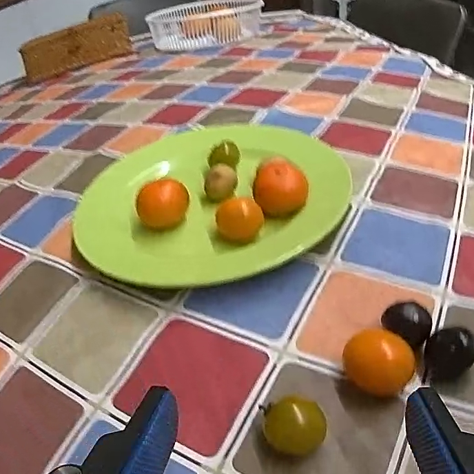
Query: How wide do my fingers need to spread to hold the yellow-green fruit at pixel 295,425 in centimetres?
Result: About 3.0 centimetres
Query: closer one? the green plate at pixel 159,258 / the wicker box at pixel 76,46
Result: The green plate
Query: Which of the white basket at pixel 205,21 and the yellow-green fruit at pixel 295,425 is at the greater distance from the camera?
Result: The white basket
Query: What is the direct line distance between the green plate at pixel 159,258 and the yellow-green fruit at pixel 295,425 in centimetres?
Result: About 15.4 centimetres
